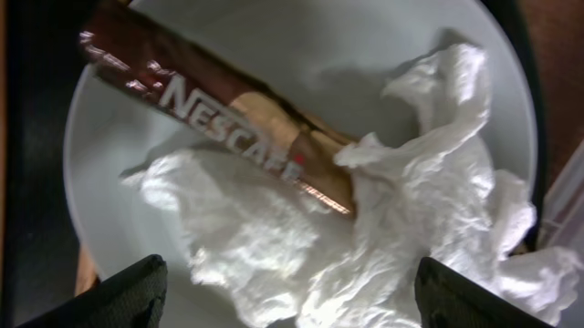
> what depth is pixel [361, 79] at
12.7 cm
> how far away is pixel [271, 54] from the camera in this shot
12.5 cm
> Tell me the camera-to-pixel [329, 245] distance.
9.6 cm
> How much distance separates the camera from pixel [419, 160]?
10.3 cm
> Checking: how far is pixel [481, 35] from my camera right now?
10.8 cm
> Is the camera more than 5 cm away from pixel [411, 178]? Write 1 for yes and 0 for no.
1
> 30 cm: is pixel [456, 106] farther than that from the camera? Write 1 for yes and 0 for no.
0
